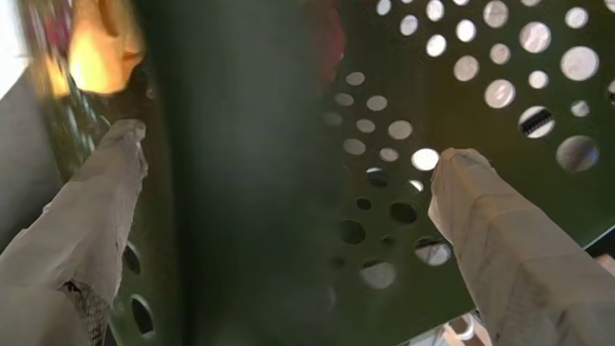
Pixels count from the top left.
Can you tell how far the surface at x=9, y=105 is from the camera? 385 millimetres
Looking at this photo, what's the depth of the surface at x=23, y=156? 417 millimetres
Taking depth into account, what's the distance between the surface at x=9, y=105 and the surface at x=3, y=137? 32 millimetres
